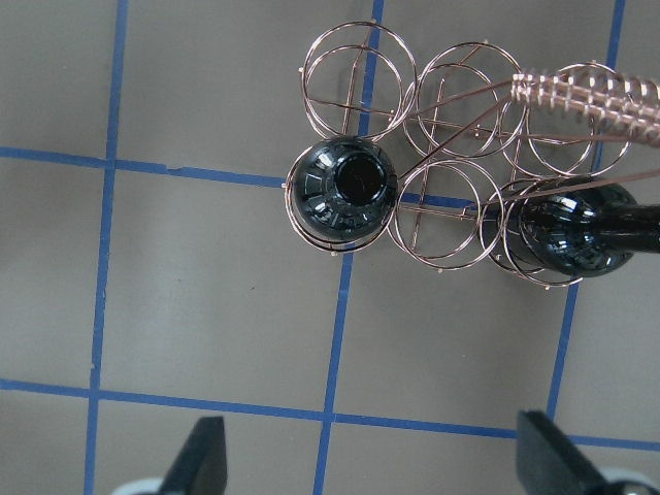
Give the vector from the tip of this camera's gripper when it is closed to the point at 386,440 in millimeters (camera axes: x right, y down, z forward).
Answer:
(43, 151, 353)

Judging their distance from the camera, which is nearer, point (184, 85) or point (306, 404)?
point (184, 85)

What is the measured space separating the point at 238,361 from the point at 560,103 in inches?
16.37

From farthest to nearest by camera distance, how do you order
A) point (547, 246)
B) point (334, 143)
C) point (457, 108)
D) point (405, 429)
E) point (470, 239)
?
point (405, 429) → point (457, 108) → point (470, 239) → point (547, 246) → point (334, 143)

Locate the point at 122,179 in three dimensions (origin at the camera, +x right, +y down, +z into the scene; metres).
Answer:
(-0.212, -0.064, 0.472)

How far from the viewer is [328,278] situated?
1.608ft

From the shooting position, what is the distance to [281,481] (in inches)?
20.23

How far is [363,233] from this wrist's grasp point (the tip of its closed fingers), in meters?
0.18

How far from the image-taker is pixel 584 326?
505mm

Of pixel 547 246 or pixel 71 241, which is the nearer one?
pixel 547 246

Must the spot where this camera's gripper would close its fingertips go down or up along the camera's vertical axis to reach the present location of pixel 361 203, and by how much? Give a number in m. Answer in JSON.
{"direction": "up", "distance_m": 0.080}

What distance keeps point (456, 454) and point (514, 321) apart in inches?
6.23

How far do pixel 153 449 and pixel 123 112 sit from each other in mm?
349

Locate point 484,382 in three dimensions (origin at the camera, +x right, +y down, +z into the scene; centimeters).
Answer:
(15.8, 14.7, 50.8)

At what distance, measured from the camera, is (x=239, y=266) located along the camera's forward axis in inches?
19.12

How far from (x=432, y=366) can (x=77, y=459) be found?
38.9cm

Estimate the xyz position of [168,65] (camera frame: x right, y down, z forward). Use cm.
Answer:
(-16.2, -17.3, 46.1)

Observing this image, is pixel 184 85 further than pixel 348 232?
Yes

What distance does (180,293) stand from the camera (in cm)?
48.7

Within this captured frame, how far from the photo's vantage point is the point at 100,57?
0.46m

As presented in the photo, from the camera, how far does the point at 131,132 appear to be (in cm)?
46.7

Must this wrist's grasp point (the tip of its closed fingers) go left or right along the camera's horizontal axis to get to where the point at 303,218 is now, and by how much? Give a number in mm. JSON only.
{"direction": "left", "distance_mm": 33}

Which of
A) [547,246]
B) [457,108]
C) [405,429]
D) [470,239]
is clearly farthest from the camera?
[405,429]

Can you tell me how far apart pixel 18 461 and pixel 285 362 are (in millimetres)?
304

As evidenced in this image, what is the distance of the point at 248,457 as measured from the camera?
20.05 inches

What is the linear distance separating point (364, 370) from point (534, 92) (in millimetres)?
388

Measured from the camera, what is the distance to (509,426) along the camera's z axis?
1.690 ft
